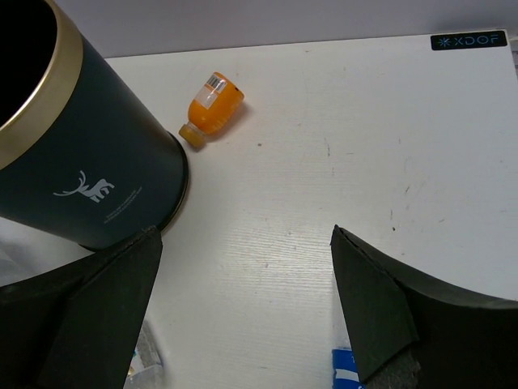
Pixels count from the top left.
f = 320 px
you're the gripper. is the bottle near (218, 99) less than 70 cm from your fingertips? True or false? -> true
